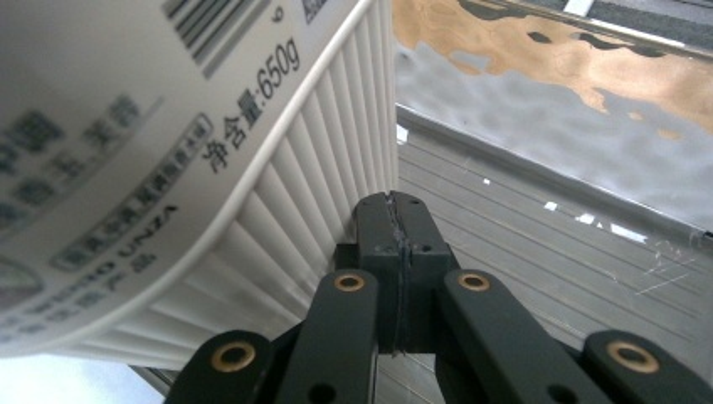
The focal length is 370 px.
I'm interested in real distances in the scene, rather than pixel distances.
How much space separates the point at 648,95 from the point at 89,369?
24.1 cm

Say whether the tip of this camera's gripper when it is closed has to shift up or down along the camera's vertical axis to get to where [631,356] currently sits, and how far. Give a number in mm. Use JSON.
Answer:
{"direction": "down", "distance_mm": 17}

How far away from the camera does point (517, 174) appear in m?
0.178

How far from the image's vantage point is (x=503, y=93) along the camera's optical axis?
0.519ft

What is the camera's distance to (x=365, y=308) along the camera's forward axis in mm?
64

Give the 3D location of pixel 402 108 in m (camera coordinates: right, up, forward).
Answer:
(0.026, 0.051, 0.201)

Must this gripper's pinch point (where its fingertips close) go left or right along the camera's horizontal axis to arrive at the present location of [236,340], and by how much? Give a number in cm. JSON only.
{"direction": "left", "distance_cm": 2.8}

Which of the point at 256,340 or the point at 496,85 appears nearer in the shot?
the point at 256,340

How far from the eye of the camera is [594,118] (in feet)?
0.470

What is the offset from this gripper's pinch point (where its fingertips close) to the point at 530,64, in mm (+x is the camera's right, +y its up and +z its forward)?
(58, 59, 27)

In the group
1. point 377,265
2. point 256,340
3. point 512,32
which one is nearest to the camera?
point 256,340

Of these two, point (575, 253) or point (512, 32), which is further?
point (575, 253)

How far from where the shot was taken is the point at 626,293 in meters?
0.150

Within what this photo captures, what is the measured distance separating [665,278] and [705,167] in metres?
0.047

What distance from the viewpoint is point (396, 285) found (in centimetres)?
8.0

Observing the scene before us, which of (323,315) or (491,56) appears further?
(491,56)

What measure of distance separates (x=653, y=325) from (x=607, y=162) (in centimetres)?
6.8

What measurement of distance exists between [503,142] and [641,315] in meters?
0.093

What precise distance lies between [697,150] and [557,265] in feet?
0.210

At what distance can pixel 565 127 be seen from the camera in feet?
0.505

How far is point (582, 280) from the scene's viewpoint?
0.153m

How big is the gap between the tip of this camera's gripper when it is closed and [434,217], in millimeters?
65

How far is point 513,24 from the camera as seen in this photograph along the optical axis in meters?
0.130

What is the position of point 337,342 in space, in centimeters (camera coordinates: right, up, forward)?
(-0.3, -2.2, 5.7)

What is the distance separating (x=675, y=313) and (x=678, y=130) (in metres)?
0.073

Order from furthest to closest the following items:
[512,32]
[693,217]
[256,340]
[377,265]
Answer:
[693,217], [512,32], [377,265], [256,340]

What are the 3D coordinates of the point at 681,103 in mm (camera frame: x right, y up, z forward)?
(109, 33, 122)
